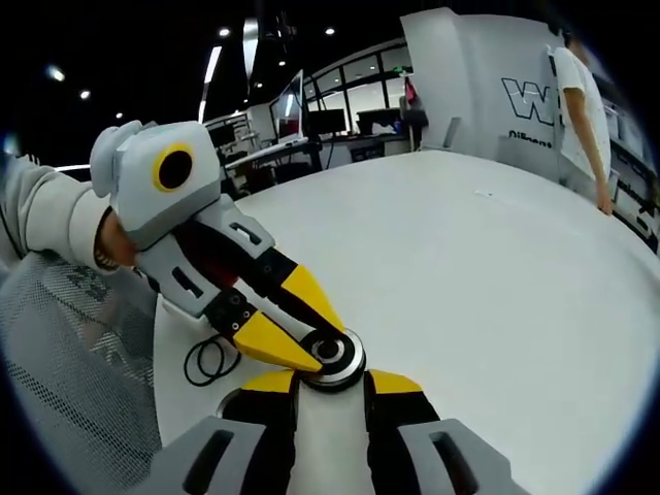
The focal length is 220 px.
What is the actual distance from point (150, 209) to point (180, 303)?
53 mm

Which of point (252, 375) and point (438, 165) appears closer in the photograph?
point (252, 375)

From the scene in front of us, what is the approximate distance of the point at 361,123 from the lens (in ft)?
7.361

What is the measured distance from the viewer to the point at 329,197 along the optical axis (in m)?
0.394

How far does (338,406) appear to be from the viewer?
10.9 cm

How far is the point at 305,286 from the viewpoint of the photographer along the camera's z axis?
128 millimetres

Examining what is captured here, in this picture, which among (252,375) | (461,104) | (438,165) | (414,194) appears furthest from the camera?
(461,104)

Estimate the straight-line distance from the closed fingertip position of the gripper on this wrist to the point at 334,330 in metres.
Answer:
0.022

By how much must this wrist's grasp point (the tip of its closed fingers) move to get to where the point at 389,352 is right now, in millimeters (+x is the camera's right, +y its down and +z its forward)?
(33, -2, 8)

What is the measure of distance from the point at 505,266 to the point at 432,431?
0.642ft

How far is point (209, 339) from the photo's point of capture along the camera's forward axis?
0.160 m

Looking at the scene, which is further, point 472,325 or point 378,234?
point 378,234

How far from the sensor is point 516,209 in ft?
0.846

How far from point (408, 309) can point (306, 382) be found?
0.302 ft

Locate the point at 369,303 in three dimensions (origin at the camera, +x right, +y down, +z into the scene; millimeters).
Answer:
(29, 33, 172)

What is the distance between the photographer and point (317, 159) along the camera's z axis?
0.725m

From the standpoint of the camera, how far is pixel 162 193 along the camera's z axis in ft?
0.277

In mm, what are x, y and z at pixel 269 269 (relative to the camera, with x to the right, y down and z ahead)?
(-38, 4, 126)

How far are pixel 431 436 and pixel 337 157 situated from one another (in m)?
2.083

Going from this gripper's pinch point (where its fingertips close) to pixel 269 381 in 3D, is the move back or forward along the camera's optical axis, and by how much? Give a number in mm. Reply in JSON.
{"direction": "back", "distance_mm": 38}

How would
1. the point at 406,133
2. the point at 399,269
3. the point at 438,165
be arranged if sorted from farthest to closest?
the point at 406,133 → the point at 438,165 → the point at 399,269

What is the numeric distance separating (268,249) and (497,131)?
1.986 m

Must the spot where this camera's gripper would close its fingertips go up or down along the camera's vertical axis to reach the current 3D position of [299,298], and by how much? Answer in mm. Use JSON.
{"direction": "up", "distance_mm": 41}

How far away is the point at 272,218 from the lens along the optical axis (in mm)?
360

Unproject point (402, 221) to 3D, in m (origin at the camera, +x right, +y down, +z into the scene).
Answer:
(0.092, -0.055, 0.274)

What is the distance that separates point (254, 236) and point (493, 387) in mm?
184

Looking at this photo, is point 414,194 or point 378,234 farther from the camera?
point 414,194
